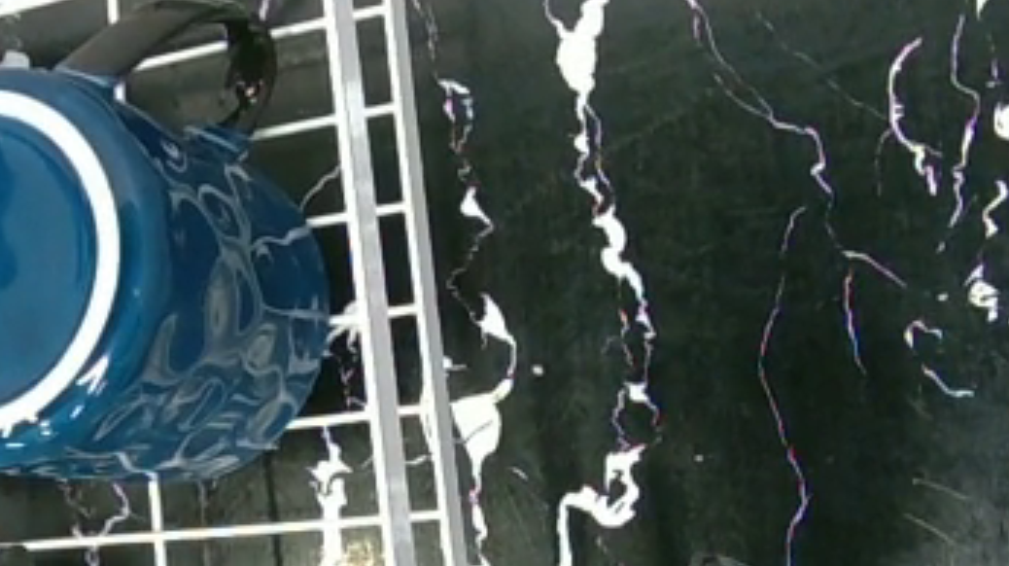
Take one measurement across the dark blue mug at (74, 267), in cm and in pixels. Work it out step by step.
Real span ≈ 8.9 cm
Endpoints: (30, 70), (122, 477)
Apparent span = √((122 - 30)² + (477 - 70)²) = 417 px
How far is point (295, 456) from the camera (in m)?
0.34
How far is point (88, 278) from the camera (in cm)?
22.0
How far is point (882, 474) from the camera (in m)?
0.29
